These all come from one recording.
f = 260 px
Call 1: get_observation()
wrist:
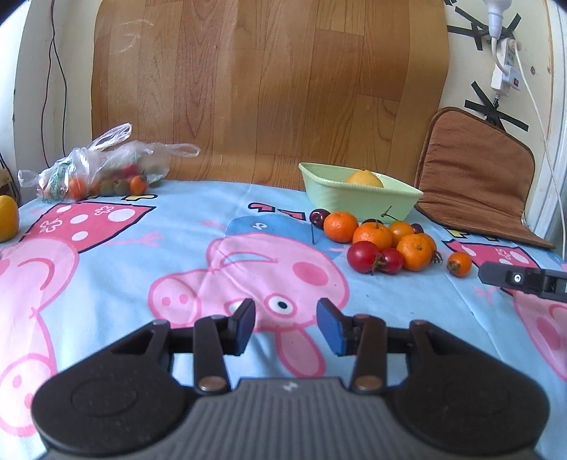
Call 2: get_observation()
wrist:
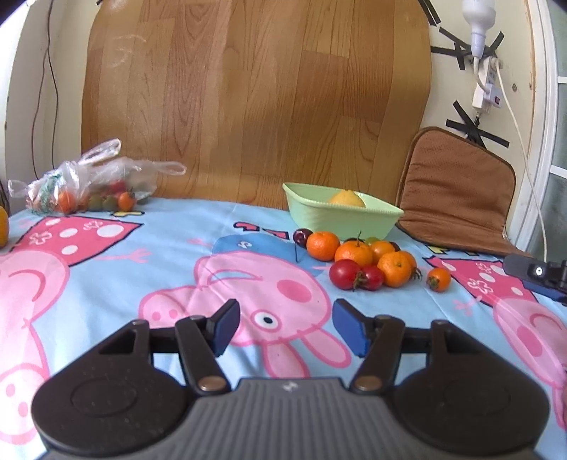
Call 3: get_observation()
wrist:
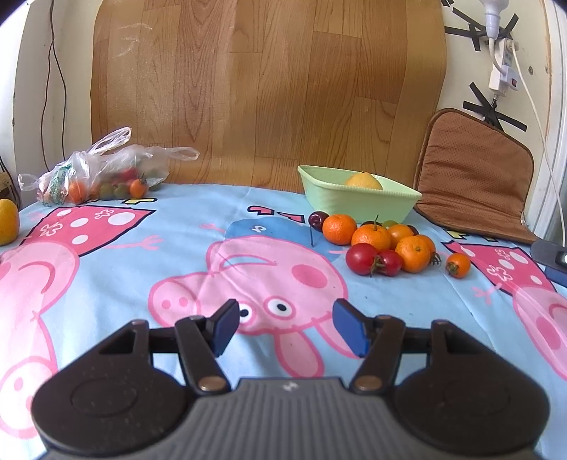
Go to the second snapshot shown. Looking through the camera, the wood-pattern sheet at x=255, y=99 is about 17.2 inches away.
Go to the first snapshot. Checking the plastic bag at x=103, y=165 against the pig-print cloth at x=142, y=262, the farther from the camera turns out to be the plastic bag.
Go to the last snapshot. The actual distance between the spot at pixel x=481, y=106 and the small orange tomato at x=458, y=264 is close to 17.7 inches.
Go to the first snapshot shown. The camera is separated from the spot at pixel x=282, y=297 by 7.7 inches.
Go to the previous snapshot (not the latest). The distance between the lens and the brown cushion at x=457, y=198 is 20.5 inches.
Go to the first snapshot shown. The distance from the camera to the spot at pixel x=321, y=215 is 12.1 inches.
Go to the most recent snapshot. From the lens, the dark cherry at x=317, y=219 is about 12.2 inches away.
